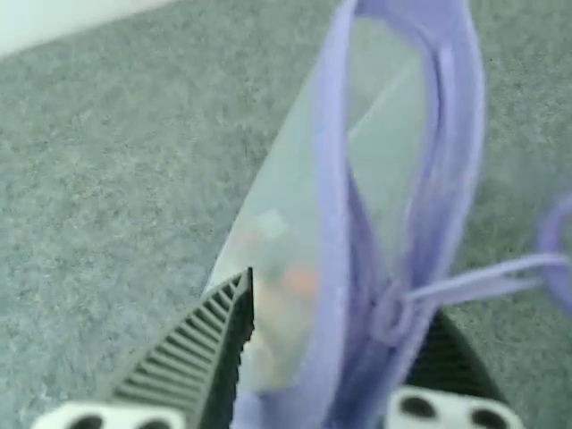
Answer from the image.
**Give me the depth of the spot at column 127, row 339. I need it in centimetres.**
It's about 25.8 cm away.

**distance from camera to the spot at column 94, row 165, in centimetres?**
Roughly 31.4 cm.

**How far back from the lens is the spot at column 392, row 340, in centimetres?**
It's about 9.5 cm away.

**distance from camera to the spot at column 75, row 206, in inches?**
Somewhere near 11.7 in.

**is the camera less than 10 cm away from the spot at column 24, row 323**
No

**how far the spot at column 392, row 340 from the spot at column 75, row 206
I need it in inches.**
Roughly 10.7 in.

